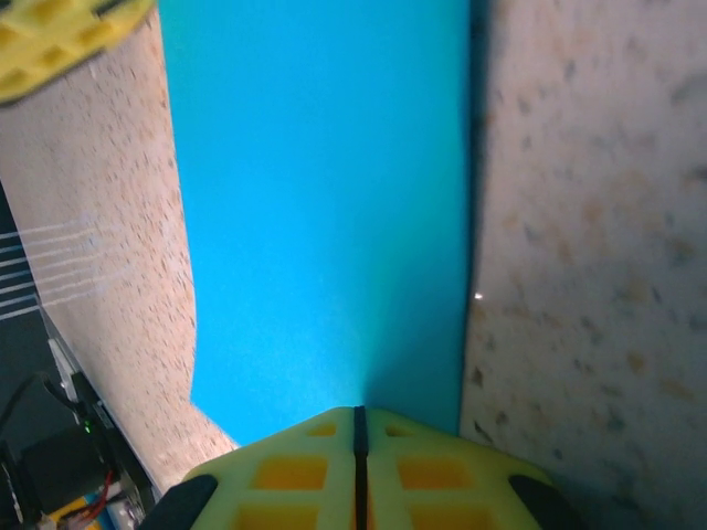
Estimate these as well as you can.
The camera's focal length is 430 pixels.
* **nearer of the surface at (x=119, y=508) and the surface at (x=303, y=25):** the surface at (x=303, y=25)
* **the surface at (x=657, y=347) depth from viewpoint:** 0.05 m
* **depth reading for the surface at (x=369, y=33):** 0.07 m
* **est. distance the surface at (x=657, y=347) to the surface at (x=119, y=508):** 0.49 m
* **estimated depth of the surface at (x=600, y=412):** 0.06 m
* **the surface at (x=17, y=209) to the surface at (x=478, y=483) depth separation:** 0.41 m
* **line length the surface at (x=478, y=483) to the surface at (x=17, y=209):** 0.58 m
